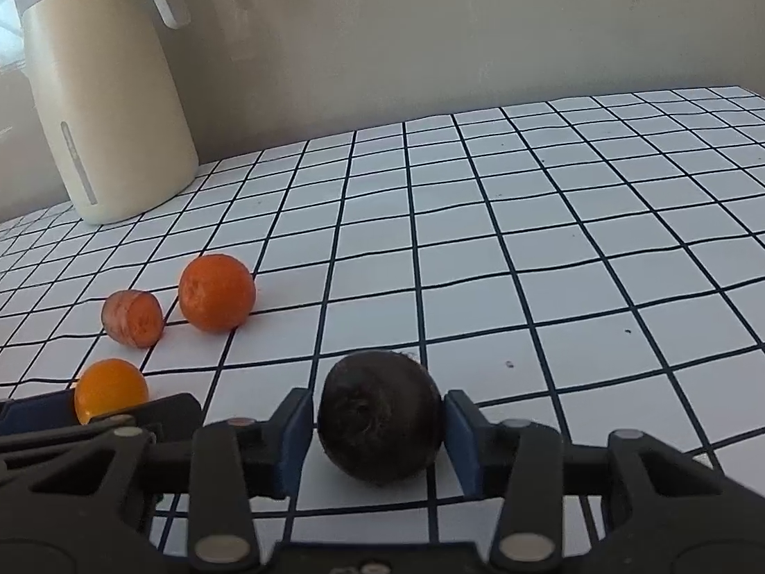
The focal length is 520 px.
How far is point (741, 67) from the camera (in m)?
0.442
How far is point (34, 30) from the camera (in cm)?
33.6
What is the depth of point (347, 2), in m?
0.447
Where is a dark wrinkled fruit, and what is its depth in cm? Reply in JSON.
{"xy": [379, 419], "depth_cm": 13.1}
